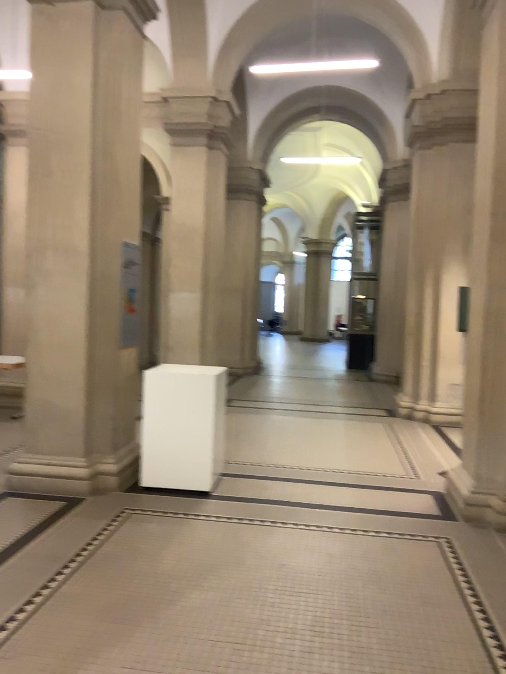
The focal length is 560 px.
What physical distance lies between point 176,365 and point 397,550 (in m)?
2.25

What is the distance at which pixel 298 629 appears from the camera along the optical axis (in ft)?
8.84

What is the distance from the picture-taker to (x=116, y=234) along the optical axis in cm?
472

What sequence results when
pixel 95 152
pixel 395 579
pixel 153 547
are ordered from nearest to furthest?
1. pixel 395 579
2. pixel 153 547
3. pixel 95 152

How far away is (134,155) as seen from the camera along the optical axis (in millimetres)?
4816

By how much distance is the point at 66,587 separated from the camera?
304 cm

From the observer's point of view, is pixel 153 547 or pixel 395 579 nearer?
pixel 395 579

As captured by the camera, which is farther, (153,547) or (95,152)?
(95,152)

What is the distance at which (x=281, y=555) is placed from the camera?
3482 mm

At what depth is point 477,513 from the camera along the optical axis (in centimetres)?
418

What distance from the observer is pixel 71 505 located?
4211 mm

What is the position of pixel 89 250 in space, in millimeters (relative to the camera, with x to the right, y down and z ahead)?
(-1309, -641, 4523)

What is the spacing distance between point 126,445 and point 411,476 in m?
2.53

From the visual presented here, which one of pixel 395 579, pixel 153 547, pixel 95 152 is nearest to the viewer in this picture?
pixel 395 579

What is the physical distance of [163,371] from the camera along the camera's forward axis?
4.67m

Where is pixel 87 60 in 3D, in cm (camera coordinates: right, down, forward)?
(-131, -214, 445)

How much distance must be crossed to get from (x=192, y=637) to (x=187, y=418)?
7.04ft

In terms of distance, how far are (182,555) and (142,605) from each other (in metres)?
0.59

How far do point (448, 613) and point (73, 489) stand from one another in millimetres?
2894

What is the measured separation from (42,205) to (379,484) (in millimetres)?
3656

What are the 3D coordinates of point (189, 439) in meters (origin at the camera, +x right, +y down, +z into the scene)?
(-0.51, 0.91, 4.63)

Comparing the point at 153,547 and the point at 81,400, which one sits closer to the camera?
the point at 153,547

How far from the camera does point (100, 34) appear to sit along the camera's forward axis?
4.48 meters
